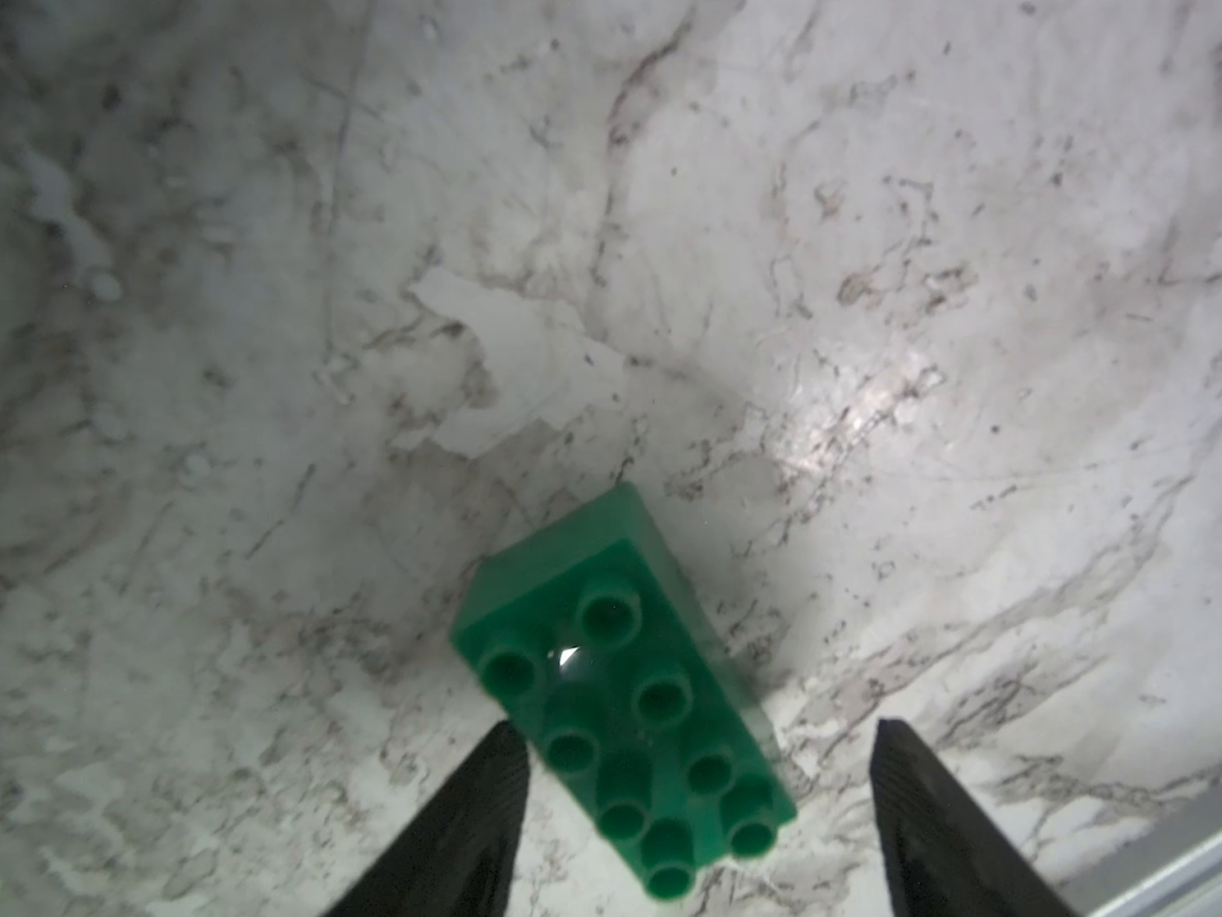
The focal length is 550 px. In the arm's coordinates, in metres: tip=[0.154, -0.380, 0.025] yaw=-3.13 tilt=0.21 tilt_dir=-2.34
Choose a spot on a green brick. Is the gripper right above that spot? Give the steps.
Green brick: at (643, 723)
Going straight down, the gripper lands at: (692, 745)
Error right in the image ~ -0.008 m
Error up in the image ~ 0.017 m
Image right, in the arm's axes = (cos(yaw), sin(yaw)) = (cos(-3.13), sin(-3.13)) = (-1.000, -0.012)
Image up, in the arm's axes = (-sin(yaw), cos(yaw)) = (0.012, -1.000)
Move = error right * image right + error up * image up = -0.008 * (-1.000, -0.012) + 0.017 * (0.012, -1.000) = (0.008, -0.017) m
New position = tip + move = (0.154, -0.380) + (0.008, -0.017) = (0.162, -0.397) m
Distance to move = sqrt(0.008**2 + (-0.017)**2) = 0.019 m
Lined up (within 0.02 m)? 0.019 < 0.02, so yes
